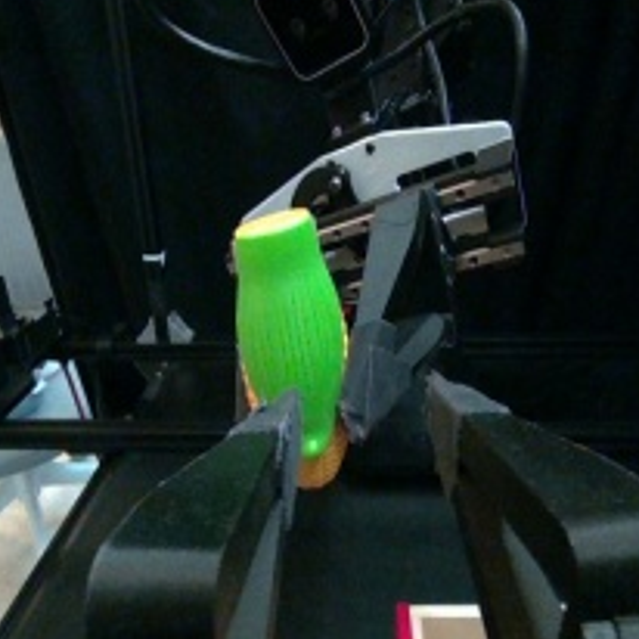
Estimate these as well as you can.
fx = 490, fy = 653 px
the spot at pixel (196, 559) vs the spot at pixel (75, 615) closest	spot at pixel (196, 559)
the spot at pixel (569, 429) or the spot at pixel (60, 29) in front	spot at pixel (569, 429)
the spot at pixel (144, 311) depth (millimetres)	752
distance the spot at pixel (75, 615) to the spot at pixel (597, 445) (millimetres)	519
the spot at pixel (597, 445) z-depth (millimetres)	506
